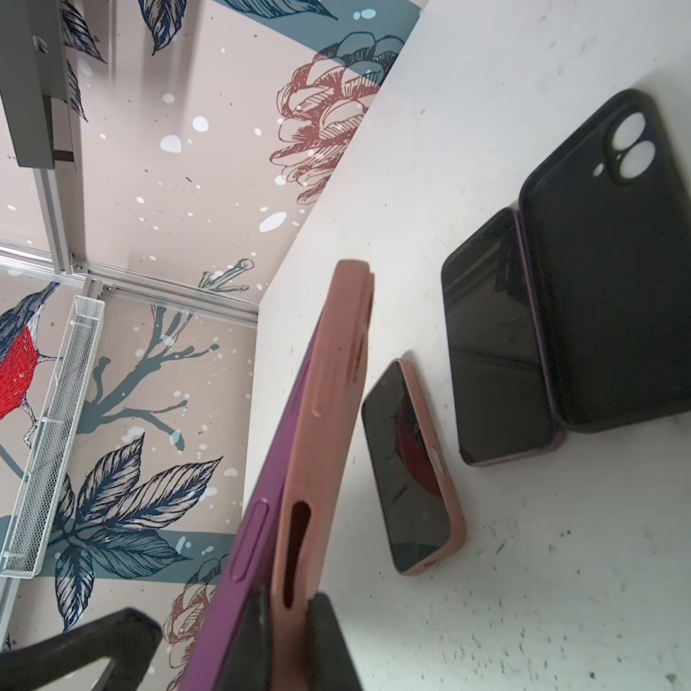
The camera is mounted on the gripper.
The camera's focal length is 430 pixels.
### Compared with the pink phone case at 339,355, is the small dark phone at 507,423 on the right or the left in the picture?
right

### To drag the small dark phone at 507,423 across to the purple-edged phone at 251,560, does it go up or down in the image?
down

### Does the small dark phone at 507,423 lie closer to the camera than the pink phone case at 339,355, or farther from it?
farther

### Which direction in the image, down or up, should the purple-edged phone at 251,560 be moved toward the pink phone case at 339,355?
up

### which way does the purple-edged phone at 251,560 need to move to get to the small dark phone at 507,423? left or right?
right

